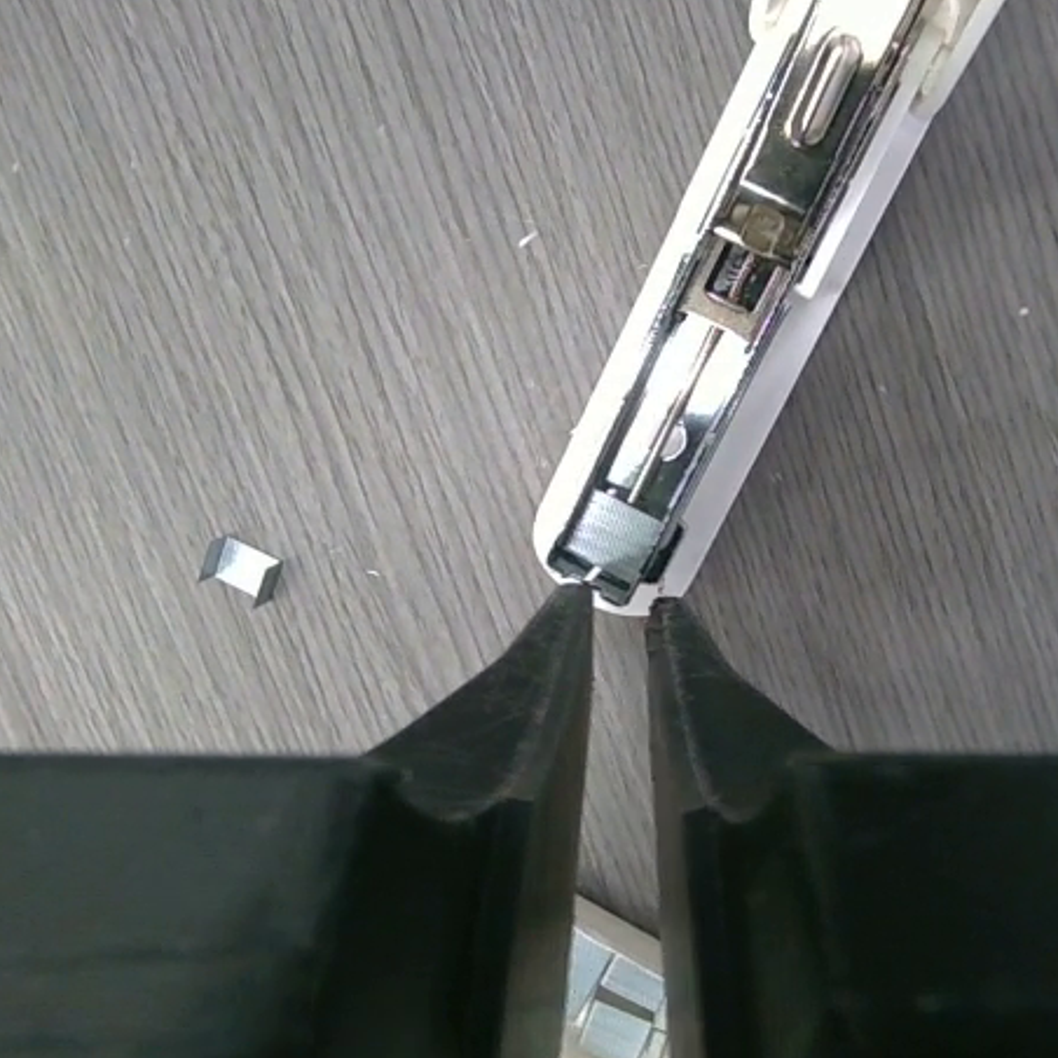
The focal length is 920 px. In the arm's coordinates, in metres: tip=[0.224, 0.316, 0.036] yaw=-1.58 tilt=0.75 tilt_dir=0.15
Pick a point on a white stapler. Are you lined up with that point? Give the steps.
White stapler: pixel (867, 29)
Where the gripper would land, going straight down: (616, 613)
Offset right in the image ≈ 0.034 m
Offset up in the image ≈ 0.081 m
Image right, in the arm's axes = (cos(yaw), sin(yaw)) = (cos(-1.58), sin(-1.58)) = (-0.009, -1.000)
Image up, in the arm's axes = (-sin(yaw), cos(yaw)) = (1.000, -0.009)
Move = offset right × image right + offset up × image up = 0.034 × (-0.009, -1.000) + 0.081 × (1.000, -0.009) = (0.081, -0.035) m
New position = tip + move = (0.224, 0.316) + (0.081, -0.035) = (0.305, 0.281) m
Distance to move = √(0.081² + (-0.035)²) = 0.088 m
Lined up (within 0.02 m)? 0.088 ≥ 0.02, so no
